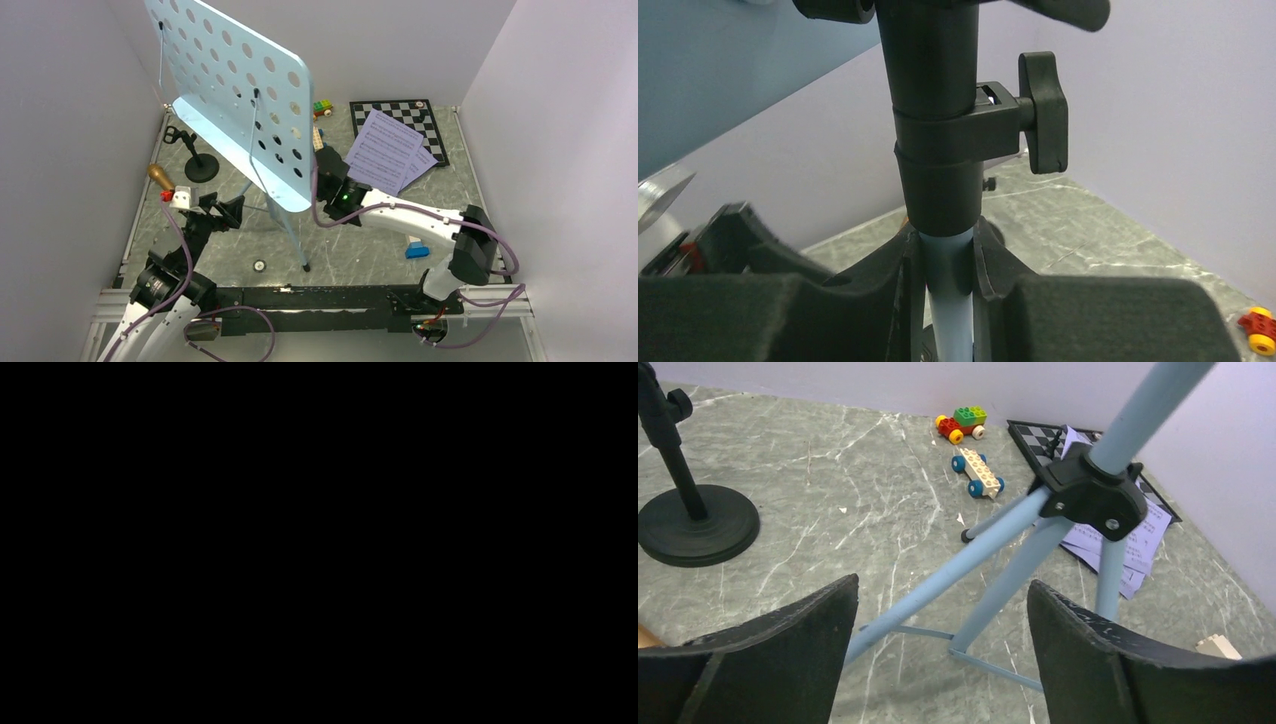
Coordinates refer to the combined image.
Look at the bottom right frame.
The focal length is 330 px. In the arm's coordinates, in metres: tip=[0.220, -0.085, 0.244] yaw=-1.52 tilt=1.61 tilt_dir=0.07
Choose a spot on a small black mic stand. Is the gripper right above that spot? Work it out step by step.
Small black mic stand: pixel (694, 520)
Where the gripper would land: (874, 713)
Gap right in the image ≈ -0.234 m
Gap up in the image ≈ 0.170 m
Image right, in the arm's axes = (cos(yaw), sin(yaw)) = (cos(-1.52), sin(-1.52)) = (0.051, -0.999)
Image up, in the arm's axes = (-sin(yaw), cos(yaw)) = (0.999, 0.051)
Move = gap right × image right + gap up × image up = -0.234 × (0.051, -0.999) + 0.170 × (0.999, 0.051) = (0.158, 0.242) m
Target = tip + move = (0.220, -0.085) + (0.158, 0.242) = (0.378, 0.157) m
Length of the move = √(0.158² + 0.242²) = 0.289 m
Lined up (within 0.02 m)? 0.289 ≥ 0.02, so no
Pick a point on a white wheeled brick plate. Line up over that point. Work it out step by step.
White wheeled brick plate: pixel (981, 475)
Where the gripper would land: (874, 713)
Gap right in the image ≈ 0.110 m
Gap up in the image ≈ 0.378 m
Image right, in the arm's axes = (cos(yaw), sin(yaw)) = (cos(-1.52), sin(-1.52)) = (0.051, -0.999)
Image up, in the arm's axes = (-sin(yaw), cos(yaw)) = (0.999, 0.051)
Move = gap right × image right + gap up × image up = 0.110 × (0.051, -0.999) + 0.378 × (0.999, 0.051) = (0.383, -0.091) m
Target = tip + move = (0.220, -0.085) + (0.383, -0.091) = (0.603, -0.176) m
Length of the move = √(0.383² + (-0.091)²) = 0.394 m
Already lined up (within 0.02 m)? 0.394 ≥ 0.02, so no
